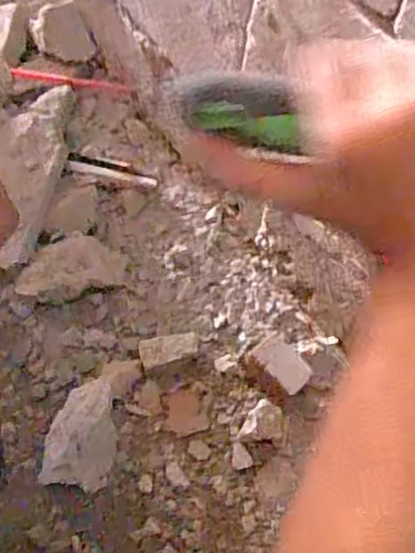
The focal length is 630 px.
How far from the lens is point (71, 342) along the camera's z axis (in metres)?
0.701

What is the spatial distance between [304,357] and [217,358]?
0.320 ft

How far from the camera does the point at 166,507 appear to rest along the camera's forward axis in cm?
62.7

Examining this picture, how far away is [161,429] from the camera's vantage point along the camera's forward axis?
660 mm

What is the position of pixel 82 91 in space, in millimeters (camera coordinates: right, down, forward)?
(-158, -229, 807)

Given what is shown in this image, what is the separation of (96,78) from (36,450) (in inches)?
18.66

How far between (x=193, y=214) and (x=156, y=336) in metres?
0.162

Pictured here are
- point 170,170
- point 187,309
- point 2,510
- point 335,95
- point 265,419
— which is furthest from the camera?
point 170,170

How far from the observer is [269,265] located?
754 millimetres

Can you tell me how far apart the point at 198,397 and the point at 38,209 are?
0.918ft

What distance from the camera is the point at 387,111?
0.269 meters

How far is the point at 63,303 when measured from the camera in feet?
2.341

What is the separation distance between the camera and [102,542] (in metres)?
0.604

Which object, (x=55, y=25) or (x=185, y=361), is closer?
(x=185, y=361)

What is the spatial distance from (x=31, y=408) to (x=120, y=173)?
308mm

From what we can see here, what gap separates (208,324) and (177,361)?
6.2 cm

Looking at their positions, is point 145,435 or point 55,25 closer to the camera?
point 145,435

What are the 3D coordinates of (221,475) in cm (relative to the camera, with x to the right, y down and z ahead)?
(1.5, 21.0, 64.3)

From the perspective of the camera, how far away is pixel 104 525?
0.613 metres

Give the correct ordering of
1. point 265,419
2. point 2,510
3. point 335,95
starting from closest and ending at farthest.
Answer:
1. point 335,95
2. point 2,510
3. point 265,419

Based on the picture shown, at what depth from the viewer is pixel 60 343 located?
699mm

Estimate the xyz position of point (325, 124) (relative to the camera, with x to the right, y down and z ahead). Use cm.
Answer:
(4.9, -6.3, 27.7)

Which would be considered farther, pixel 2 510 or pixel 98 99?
pixel 98 99
